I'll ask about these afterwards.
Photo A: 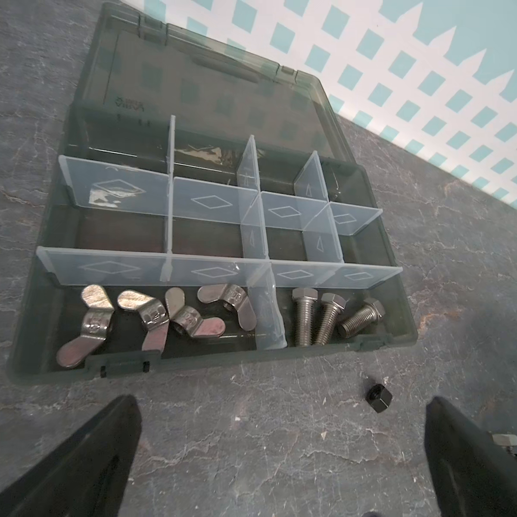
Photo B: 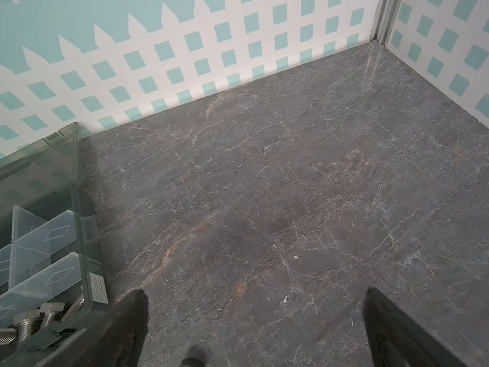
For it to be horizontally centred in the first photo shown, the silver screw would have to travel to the left.
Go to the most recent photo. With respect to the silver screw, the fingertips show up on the right side of the frame.
